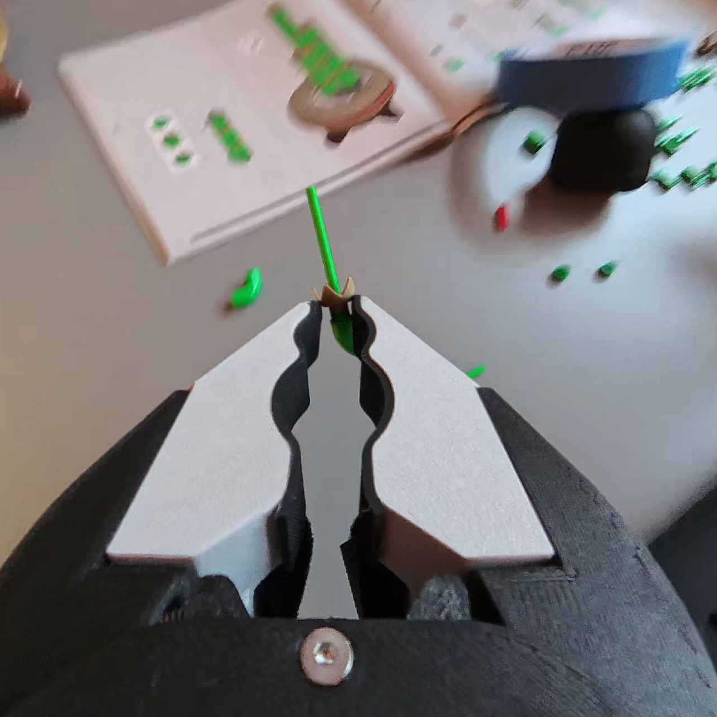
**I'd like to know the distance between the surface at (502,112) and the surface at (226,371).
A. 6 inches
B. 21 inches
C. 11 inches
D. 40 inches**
C.

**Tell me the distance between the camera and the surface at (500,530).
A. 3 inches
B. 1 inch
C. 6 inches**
A.

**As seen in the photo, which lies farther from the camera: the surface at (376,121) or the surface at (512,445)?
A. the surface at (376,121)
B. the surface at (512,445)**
A.

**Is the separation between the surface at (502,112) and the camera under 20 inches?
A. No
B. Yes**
B.

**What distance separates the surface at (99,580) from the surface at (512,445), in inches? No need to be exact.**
3 inches.

